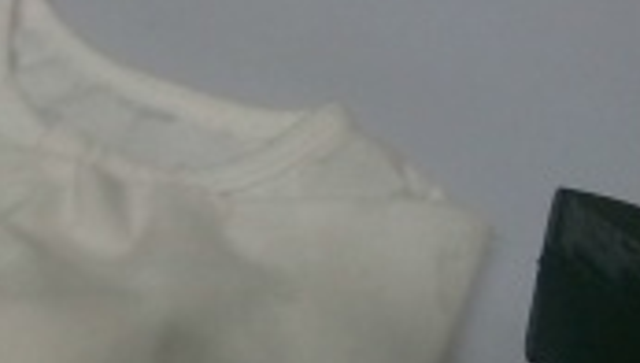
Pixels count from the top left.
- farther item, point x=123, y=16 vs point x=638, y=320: point x=123, y=16
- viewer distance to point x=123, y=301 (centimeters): 20.2
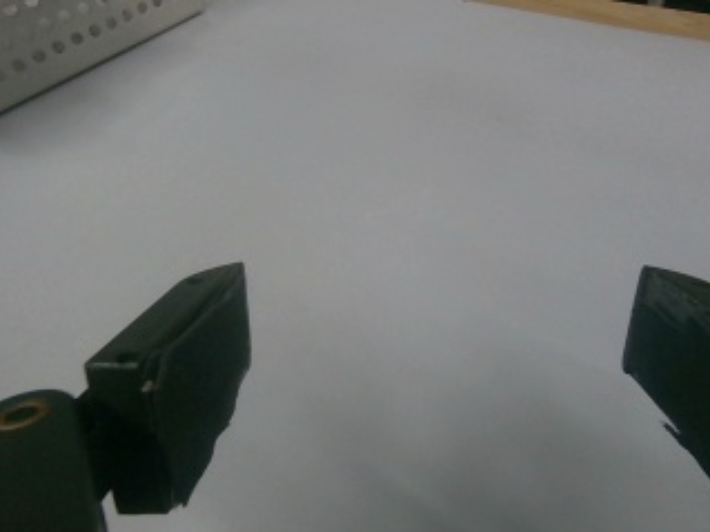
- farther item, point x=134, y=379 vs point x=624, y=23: point x=624, y=23
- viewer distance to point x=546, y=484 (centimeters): 14.2
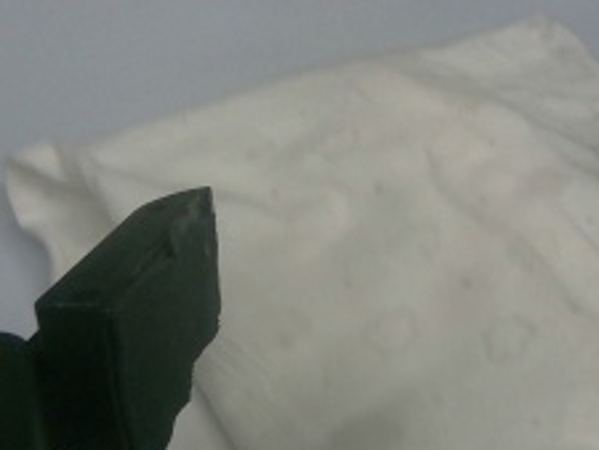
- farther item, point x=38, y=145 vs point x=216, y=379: point x=38, y=145
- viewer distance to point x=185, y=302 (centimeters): 8.6
